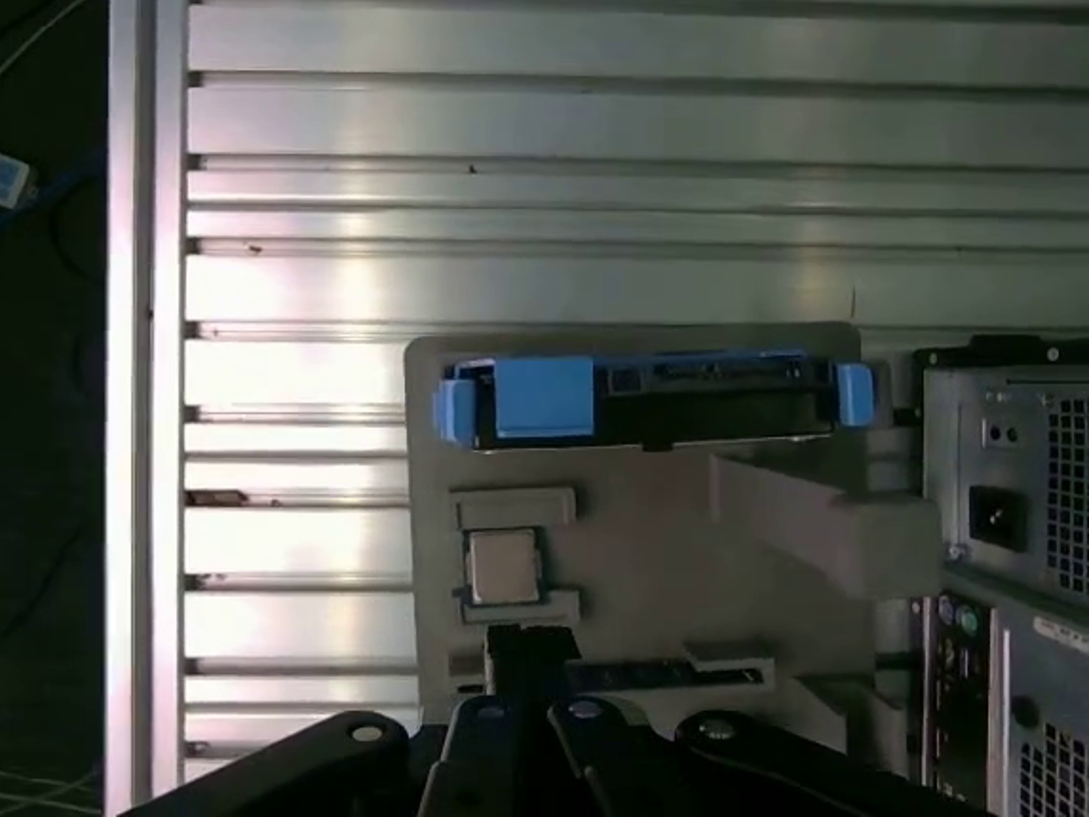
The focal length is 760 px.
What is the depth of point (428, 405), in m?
0.350
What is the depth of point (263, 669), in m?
0.357
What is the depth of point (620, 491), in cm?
35.3
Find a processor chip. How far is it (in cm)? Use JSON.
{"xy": [500, 567], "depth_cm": 34.2}
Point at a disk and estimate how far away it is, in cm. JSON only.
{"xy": [652, 396], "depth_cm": 20.5}
